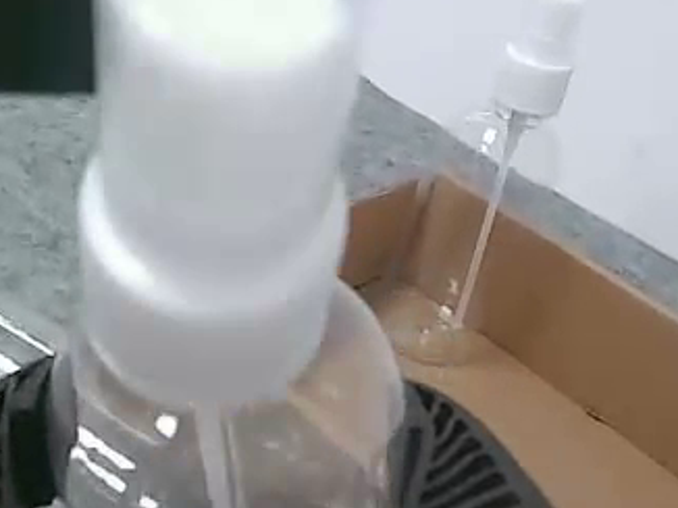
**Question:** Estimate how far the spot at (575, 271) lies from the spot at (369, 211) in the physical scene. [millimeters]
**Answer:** Roughly 78 millimetres

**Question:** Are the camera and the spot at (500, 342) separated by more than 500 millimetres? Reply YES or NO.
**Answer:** NO

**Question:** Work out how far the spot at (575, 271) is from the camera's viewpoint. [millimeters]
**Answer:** Roughly 356 millimetres

